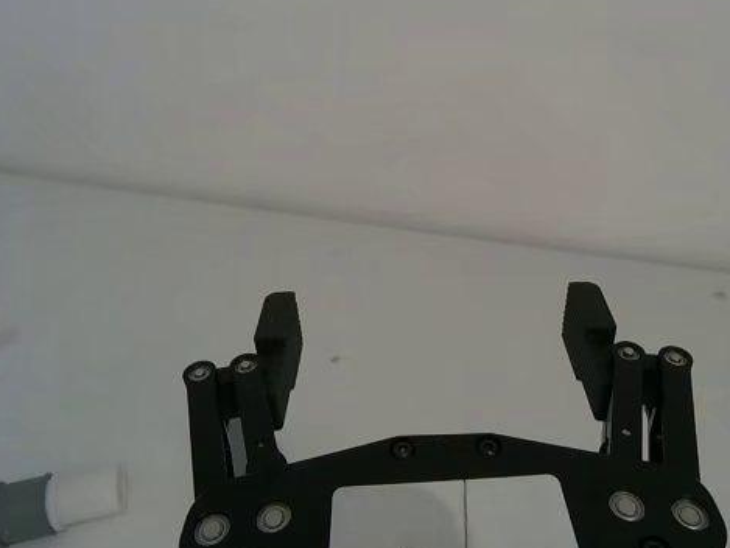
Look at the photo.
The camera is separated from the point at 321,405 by 34.2 centimetres.
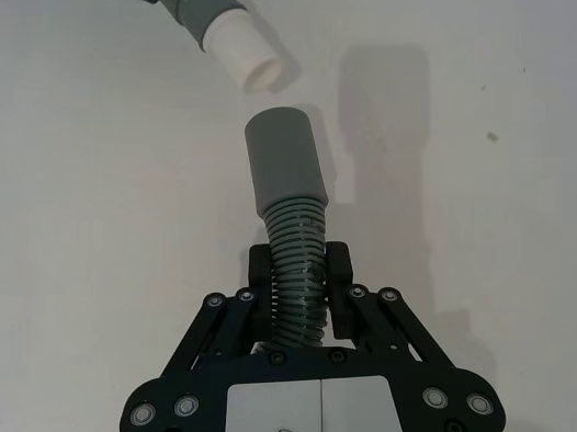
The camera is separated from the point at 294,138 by 17.6 centimetres.
